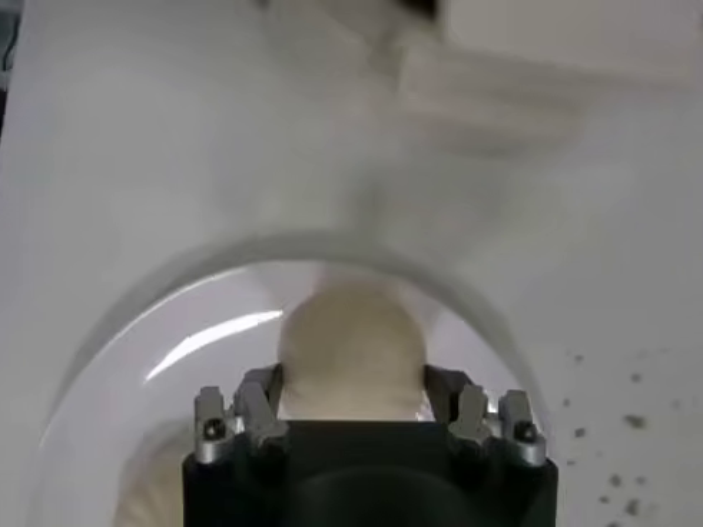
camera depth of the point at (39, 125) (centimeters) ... 31
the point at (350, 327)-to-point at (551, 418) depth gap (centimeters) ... 10
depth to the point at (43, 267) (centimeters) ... 30
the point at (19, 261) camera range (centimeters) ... 30
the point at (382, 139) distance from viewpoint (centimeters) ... 34
